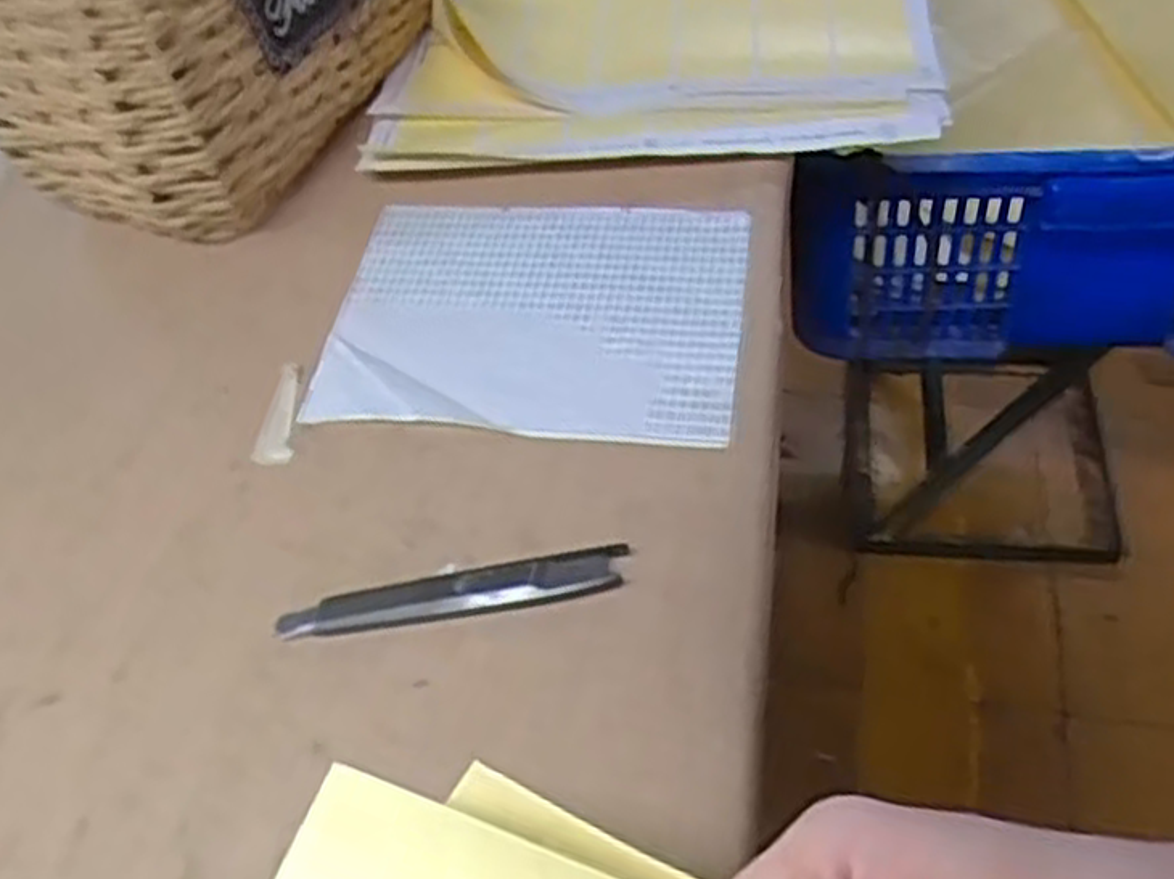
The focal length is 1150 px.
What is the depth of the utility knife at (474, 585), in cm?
46.7
